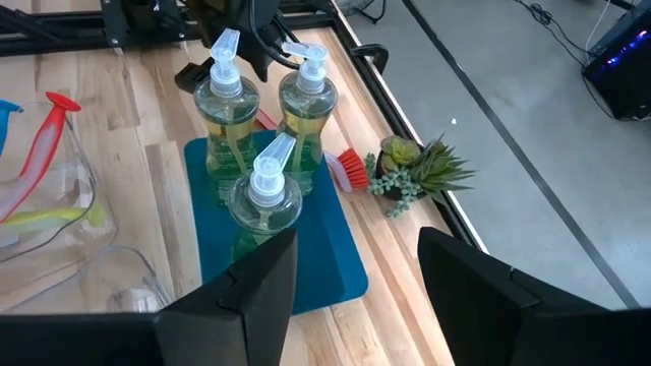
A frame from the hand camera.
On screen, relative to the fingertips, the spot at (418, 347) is lower.
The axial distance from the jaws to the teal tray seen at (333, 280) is 27.8 cm.
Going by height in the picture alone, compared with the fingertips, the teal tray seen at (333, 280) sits lower.
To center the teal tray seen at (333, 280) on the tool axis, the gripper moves 1.0 cm to the left and 22.7 cm down.
